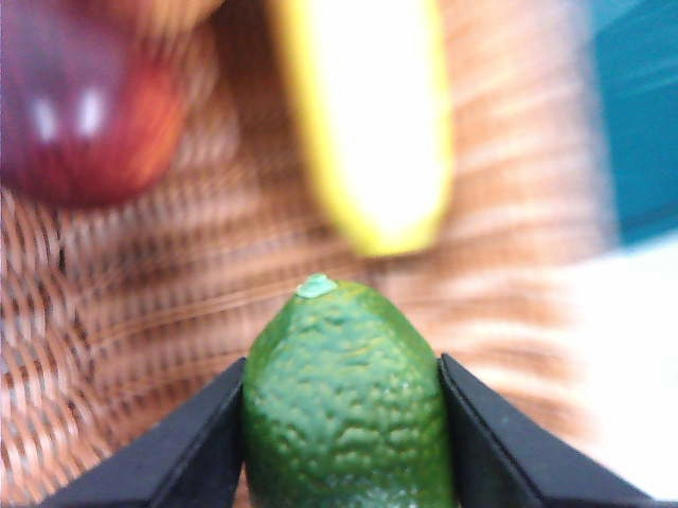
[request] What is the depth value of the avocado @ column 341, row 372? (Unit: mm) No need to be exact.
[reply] around 92 mm
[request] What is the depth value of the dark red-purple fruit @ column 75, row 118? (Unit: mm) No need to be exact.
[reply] around 132 mm
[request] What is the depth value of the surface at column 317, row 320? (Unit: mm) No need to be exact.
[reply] around 100 mm
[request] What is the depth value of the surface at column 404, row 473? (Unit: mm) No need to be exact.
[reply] around 87 mm
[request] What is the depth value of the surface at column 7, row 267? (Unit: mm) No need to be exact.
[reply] around 164 mm
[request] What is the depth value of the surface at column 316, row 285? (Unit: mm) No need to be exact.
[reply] around 111 mm
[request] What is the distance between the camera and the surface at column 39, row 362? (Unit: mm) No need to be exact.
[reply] around 170 mm
